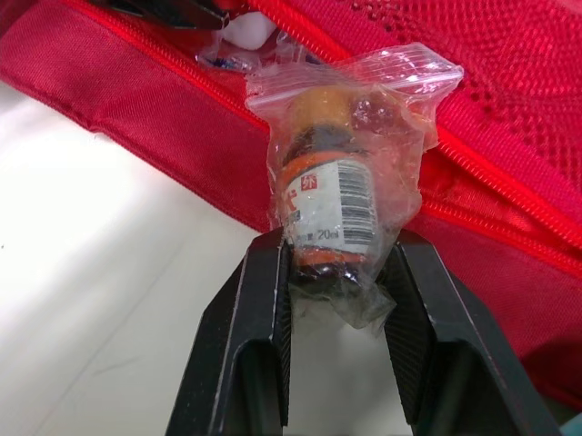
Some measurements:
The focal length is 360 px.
Query: I'd like the distance from the camera to the spot at pixel [284, 213]. Report lengths in meters.
Result: Roughly 0.082 m
Query: At what distance from the camera does the spot at pixel [158, 191] appear? Report lengths in meters.
Result: Roughly 0.114 m
Query: Which is closest to the camera between the spot at pixel [201, 94] and the spot at pixel [340, 244]?
Result: The spot at pixel [340, 244]
Query: how far away is the spot at pixel [55, 420] from the camera in this shot
Report lengths in meters.
Result: Roughly 0.087 m
